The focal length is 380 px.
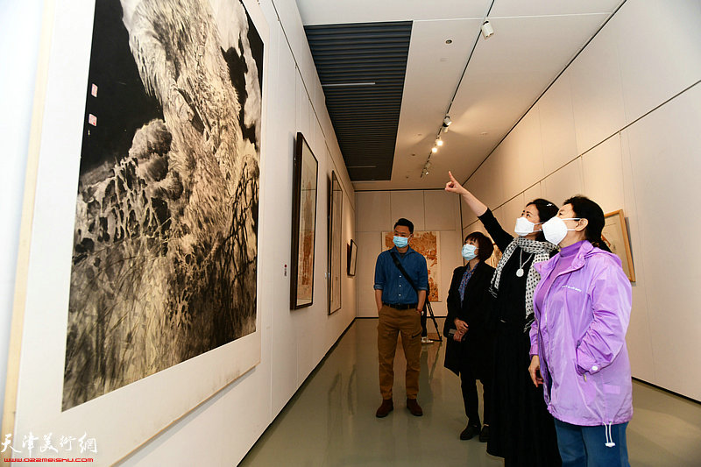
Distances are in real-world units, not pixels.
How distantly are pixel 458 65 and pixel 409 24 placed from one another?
1.29 meters

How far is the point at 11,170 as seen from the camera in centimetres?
99

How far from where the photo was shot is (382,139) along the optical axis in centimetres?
875

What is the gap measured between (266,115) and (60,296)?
2.21 meters

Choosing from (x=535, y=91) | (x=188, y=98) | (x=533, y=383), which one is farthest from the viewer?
(x=535, y=91)

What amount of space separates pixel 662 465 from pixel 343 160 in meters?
8.09

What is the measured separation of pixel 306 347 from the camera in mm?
4656

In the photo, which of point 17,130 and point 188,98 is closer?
point 17,130

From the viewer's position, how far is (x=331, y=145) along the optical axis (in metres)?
7.25

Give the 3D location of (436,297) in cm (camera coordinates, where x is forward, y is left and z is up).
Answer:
(1292, -294, -218)

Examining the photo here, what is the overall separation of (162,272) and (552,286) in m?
1.76

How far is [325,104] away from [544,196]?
417 cm

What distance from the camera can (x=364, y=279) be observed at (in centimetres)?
1303

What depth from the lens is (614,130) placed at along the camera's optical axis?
4.65m

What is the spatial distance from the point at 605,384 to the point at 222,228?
6.43ft

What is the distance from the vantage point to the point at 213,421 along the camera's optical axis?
207 centimetres

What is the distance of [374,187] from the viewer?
43.3ft

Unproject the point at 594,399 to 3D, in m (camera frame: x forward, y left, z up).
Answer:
(1.59, -1.02, -0.69)

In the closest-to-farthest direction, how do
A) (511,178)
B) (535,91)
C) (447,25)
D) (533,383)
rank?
(533,383)
(447,25)
(535,91)
(511,178)

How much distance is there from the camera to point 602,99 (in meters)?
4.86

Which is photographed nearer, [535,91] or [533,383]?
[533,383]

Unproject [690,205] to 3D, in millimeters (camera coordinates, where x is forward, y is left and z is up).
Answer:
(3570, -3192, 264)
